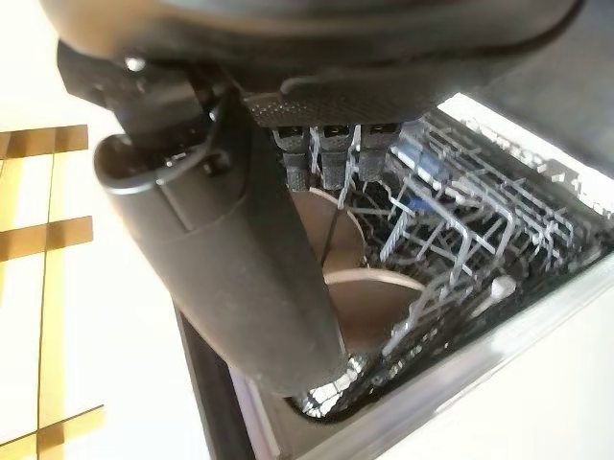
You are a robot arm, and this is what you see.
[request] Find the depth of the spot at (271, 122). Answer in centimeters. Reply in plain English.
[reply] From where the picture was taken, the spot at (271, 122) is about 6.9 centimetres away.
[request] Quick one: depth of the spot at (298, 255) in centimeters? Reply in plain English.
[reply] The depth of the spot at (298, 255) is 6.5 centimetres.
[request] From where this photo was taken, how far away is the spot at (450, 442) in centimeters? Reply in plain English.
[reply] The spot at (450, 442) is at a depth of 17.2 centimetres.
